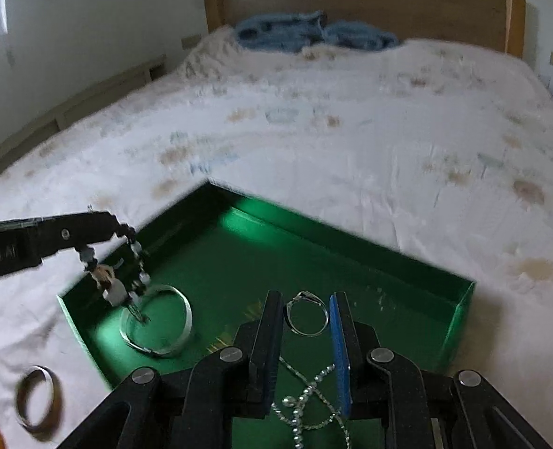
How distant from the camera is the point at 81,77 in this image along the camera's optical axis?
1.209 metres

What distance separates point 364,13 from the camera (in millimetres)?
1165

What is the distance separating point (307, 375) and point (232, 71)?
123.0 centimetres

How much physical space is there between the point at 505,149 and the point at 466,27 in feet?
3.969

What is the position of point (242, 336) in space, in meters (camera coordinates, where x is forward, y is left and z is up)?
(0.090, 0.012, -0.037)

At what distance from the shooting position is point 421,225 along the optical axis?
273 mm

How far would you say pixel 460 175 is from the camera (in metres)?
0.331

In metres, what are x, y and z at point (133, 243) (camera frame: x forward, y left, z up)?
(0.185, 0.100, -0.013)

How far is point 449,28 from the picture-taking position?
103.4cm

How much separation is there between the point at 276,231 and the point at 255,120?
13.56 inches

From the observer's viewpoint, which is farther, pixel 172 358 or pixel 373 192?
pixel 373 192

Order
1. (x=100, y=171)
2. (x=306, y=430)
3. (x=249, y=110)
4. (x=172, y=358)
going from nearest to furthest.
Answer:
(x=306, y=430) → (x=172, y=358) → (x=100, y=171) → (x=249, y=110)

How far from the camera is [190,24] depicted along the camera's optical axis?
1560mm

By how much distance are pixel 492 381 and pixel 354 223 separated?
0.658 feet

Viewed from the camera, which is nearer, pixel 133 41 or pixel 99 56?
pixel 99 56

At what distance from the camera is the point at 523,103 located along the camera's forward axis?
1.907 ft

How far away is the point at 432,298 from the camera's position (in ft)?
0.684

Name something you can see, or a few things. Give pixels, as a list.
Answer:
- ring [305, 313]
- beaded bracelet [122, 270]
- silver bangle [158, 320]
